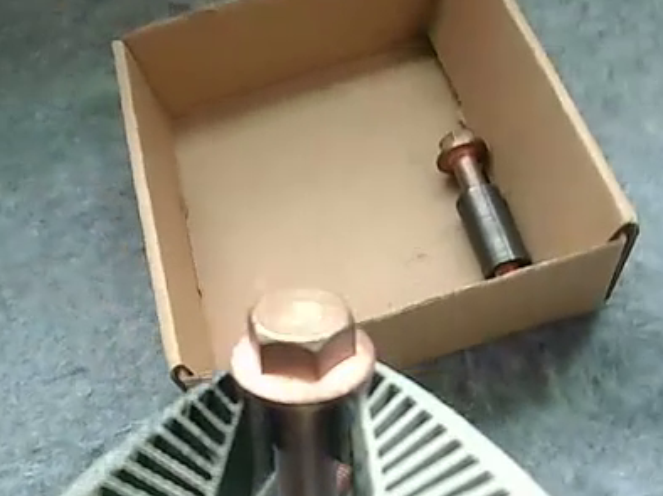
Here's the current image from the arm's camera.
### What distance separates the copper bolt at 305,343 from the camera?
11.0 centimeters

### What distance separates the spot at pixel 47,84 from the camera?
38.1 centimeters

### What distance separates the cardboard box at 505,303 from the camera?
25.2 centimeters

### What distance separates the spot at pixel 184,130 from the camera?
34.7 centimeters

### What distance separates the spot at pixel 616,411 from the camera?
26.0 centimeters

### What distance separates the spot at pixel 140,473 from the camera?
9.6 centimeters

